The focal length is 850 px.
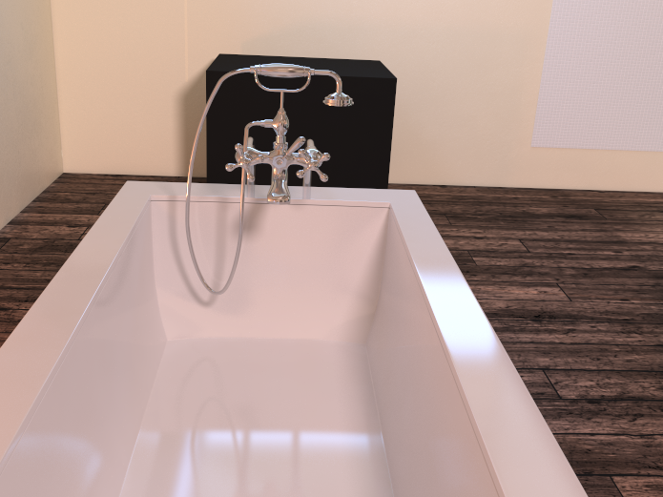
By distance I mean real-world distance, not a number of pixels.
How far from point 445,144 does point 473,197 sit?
41cm

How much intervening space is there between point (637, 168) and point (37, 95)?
11.7 feet

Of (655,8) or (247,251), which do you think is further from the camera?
(655,8)

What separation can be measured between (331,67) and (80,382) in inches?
121

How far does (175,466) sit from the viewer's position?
65.7 inches

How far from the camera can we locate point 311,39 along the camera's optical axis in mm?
4923

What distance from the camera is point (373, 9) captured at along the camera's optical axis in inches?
192

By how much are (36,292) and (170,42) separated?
2120mm

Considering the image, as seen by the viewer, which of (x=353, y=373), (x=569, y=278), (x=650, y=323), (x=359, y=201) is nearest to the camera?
(x=353, y=373)

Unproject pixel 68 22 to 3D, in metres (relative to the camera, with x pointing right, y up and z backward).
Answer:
(-1.49, 1.28, -4.83)

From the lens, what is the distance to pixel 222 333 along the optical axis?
7.38 ft

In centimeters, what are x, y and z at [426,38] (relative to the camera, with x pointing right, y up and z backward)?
(56, 122, -495)

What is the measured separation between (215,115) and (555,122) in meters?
2.26

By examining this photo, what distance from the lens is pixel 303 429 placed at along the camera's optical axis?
1.82 m

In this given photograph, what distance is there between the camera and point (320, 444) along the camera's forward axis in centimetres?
177

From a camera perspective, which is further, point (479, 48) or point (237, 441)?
point (479, 48)

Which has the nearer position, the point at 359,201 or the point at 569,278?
the point at 359,201

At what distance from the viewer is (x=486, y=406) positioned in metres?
1.19

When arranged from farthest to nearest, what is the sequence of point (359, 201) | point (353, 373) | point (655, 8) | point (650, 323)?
point (655, 8), point (650, 323), point (359, 201), point (353, 373)

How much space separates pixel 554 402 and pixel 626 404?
0.74ft

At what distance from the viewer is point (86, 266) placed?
166 centimetres

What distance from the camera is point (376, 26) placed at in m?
4.91

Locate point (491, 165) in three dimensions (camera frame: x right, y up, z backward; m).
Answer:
(0.99, 0.51, -5.23)
